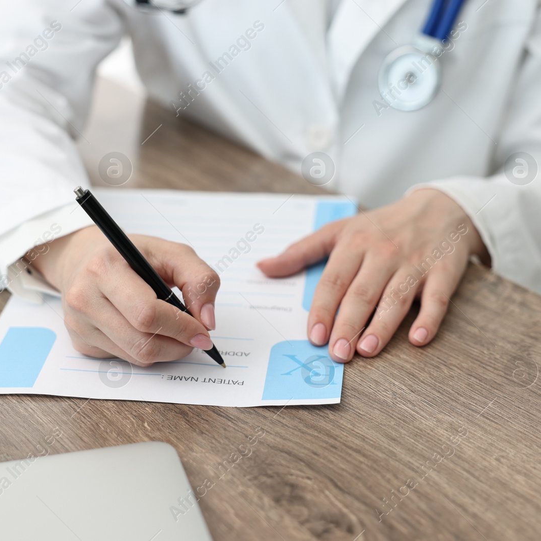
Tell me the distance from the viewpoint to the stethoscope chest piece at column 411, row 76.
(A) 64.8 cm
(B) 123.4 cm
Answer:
(A)
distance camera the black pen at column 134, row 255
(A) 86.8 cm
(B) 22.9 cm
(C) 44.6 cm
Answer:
(C)
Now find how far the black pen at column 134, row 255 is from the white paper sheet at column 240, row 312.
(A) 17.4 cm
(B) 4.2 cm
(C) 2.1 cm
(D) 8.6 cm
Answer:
(D)
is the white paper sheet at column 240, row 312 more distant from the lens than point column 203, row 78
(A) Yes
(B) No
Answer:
(B)
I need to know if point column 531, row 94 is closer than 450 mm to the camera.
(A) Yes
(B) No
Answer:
(B)
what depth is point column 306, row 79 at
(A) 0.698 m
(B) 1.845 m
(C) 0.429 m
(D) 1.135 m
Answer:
(A)
